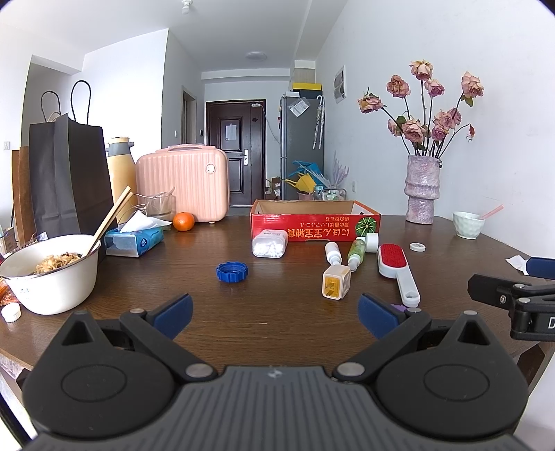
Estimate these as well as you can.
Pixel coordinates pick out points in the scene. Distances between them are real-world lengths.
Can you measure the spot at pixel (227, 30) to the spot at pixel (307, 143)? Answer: around 189 centimetres
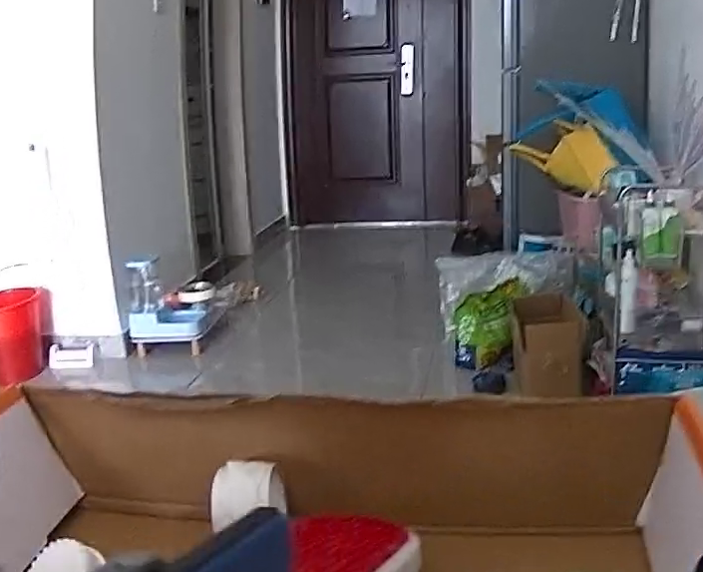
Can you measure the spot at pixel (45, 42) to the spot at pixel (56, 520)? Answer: around 255 centimetres
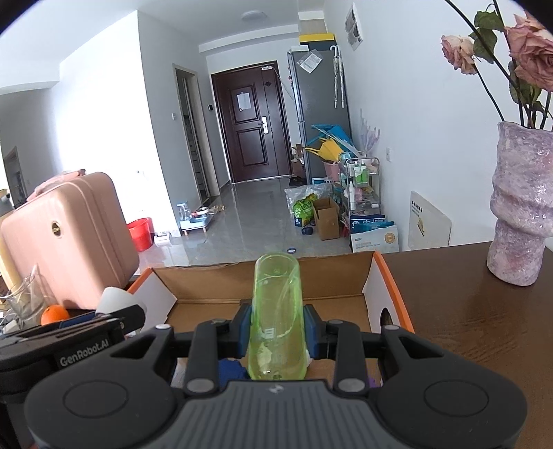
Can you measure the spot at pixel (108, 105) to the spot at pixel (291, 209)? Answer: around 231 centimetres
